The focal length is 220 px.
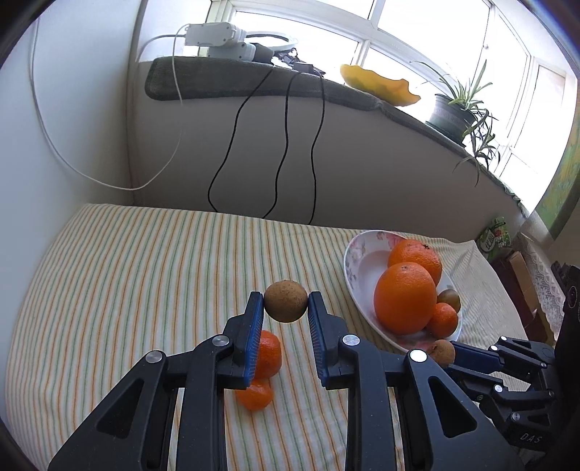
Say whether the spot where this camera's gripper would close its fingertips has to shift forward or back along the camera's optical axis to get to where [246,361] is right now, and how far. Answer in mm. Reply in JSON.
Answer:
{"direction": "back", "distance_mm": 60}

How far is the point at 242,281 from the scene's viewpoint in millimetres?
208

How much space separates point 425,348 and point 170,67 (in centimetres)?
51.5

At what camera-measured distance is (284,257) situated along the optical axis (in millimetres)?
246

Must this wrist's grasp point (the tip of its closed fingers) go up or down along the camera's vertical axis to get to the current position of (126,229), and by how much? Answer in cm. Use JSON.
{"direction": "up", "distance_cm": 4.8}

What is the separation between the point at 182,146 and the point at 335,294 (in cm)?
34.5

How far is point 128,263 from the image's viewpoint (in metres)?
0.184

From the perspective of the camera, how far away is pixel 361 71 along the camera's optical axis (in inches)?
12.85

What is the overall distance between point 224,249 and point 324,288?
114mm

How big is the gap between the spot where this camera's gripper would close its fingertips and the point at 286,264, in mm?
109

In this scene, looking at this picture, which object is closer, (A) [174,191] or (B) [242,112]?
(B) [242,112]

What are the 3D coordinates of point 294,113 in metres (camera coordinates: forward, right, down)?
(0.329, 0.015, -0.213)

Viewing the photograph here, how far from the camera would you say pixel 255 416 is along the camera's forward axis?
0.407 ft

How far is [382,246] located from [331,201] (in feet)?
0.774

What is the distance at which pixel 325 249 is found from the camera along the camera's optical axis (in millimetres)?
273

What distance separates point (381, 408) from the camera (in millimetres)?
44

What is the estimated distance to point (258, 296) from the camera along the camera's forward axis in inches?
4.47

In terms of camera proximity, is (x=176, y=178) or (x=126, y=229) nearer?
(x=126, y=229)

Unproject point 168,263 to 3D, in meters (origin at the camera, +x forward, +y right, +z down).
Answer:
(0.199, -0.116, 0.023)

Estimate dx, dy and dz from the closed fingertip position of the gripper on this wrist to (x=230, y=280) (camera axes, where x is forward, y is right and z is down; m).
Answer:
(0.076, -0.052, 0.003)

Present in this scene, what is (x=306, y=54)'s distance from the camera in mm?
803

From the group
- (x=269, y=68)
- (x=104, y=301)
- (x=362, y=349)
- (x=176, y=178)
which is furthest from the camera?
(x=176, y=178)

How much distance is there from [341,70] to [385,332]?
1.694 ft

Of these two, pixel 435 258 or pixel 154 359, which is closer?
pixel 154 359

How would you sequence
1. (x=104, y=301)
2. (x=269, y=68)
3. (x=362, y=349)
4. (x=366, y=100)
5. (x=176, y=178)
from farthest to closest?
(x=176, y=178), (x=366, y=100), (x=269, y=68), (x=104, y=301), (x=362, y=349)

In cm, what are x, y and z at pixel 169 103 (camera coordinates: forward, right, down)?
(28.8, -19.7, -23.5)

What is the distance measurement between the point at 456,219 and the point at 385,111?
48.0 centimetres
